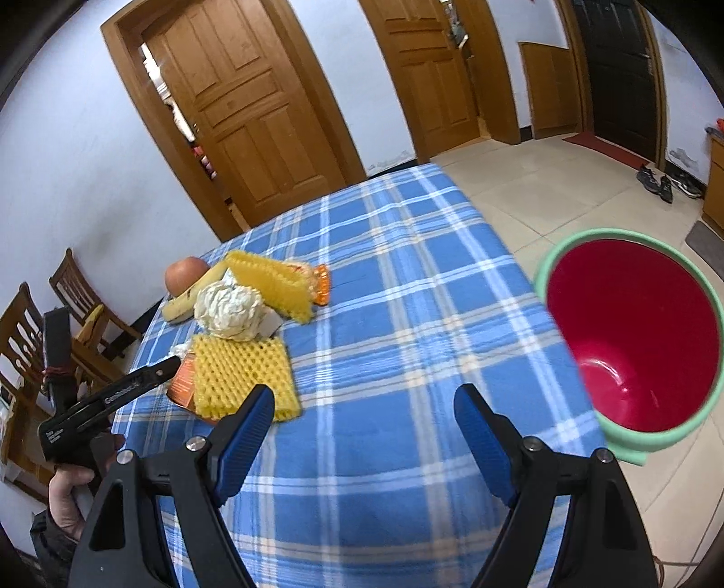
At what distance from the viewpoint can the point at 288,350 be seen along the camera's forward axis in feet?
0.788

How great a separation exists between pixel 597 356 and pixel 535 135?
89.85 inches

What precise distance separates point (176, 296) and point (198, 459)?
37.5cm

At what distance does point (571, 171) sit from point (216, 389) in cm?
201.6

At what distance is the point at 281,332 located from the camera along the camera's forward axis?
25.8 cm

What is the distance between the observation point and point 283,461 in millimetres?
173

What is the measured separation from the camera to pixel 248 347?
21.9 cm

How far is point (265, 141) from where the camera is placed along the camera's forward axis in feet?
4.814

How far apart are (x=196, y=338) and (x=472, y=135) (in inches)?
98.81

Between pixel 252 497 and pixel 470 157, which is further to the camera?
pixel 470 157

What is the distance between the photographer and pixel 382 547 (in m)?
0.117

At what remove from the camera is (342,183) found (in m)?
1.736

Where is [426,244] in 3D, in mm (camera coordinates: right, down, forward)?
(63, -70, 268)

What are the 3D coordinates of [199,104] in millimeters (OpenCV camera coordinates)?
(-1050, -1347, 1157)

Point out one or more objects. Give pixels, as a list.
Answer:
- red bin (634, 335)

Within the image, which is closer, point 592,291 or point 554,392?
point 554,392

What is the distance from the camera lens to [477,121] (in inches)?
71.02

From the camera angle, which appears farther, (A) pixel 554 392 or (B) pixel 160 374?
(B) pixel 160 374
